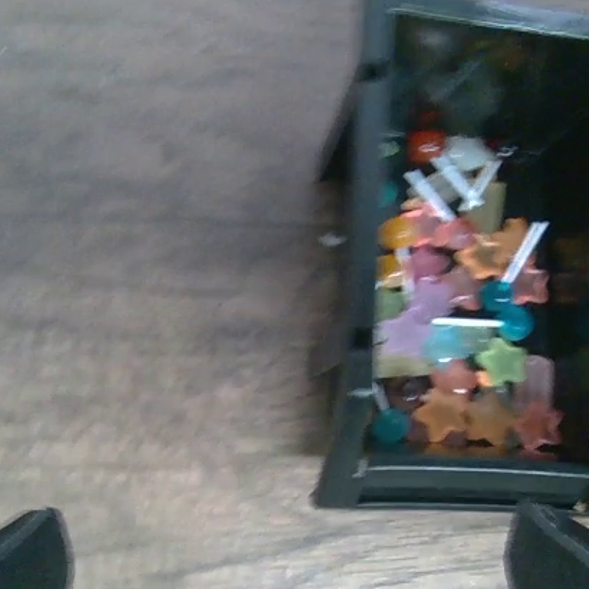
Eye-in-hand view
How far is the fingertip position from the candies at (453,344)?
169 mm
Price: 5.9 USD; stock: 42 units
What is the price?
The price is 5.9 USD.
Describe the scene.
A dark, open-topped container sits on a wood-grain surface, holding many small colourful pieces, some star-shaped and some round with white sticks like lollipops. The tips of a dark gripper show at the bottom corners. The image is somewhat blurry.
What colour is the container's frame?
The container's frame is black or very dark.
